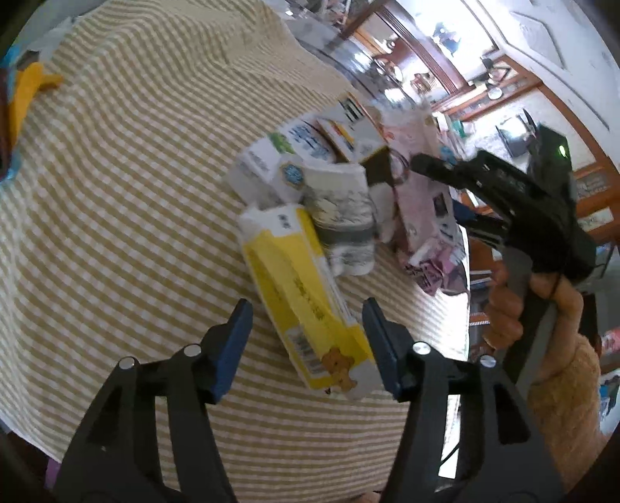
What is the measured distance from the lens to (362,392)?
127 millimetres

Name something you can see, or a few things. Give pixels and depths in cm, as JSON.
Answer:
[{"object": "crumpled grey-white wrapper", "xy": [345, 228], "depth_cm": 15.5}, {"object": "glossy yellow carton", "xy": [306, 306], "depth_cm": 12.9}]

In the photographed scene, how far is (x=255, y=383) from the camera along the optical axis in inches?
5.60

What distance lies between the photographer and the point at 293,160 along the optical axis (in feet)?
0.53

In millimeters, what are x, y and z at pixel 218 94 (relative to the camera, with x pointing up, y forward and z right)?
(141, 182, -86)

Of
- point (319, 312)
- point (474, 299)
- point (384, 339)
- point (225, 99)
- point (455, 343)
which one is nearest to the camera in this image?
point (384, 339)

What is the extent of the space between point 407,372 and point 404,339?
1.7 cm

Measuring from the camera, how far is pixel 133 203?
0.12 meters

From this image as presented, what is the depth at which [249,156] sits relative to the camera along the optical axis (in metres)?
0.15

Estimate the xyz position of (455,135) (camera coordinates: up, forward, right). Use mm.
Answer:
(1603, 2791, 2181)

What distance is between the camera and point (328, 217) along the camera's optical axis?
0.503 ft

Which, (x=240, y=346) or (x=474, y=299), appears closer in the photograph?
(x=240, y=346)

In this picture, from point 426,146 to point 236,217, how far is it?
0.18 m

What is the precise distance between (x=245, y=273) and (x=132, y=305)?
0.08m

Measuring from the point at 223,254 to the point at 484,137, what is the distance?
13.069 feet

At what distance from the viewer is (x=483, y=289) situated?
2.07 m

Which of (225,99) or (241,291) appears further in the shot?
(225,99)

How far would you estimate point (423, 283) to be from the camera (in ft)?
0.84
